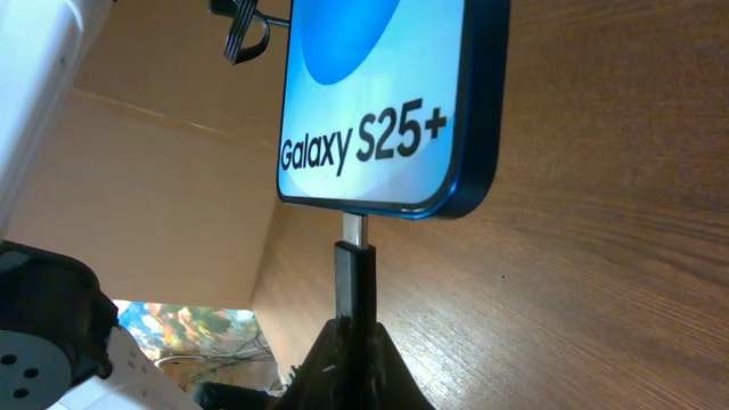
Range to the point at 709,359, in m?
approx. 0.196 m
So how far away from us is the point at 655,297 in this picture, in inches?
approx. 8.7 in
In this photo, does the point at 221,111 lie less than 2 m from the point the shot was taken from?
yes
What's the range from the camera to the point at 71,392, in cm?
approx. 22.8 cm
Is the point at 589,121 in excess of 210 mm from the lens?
yes
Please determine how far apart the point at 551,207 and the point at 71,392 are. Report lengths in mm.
approx. 354 mm
